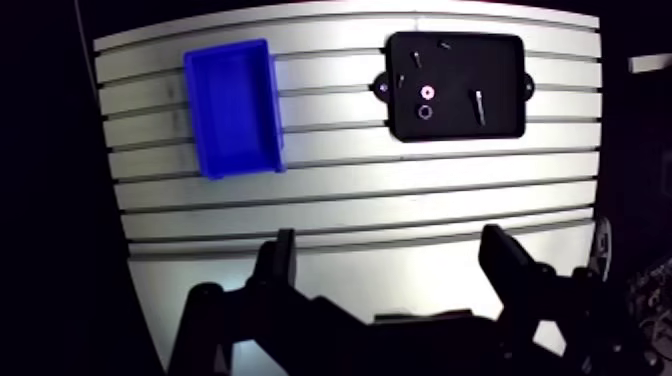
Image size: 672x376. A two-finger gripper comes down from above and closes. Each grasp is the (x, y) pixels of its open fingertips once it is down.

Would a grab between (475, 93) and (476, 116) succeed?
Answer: No

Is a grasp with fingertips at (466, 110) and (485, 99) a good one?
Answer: Yes

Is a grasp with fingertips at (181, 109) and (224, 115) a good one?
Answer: Yes

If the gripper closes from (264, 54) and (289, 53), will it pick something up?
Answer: No

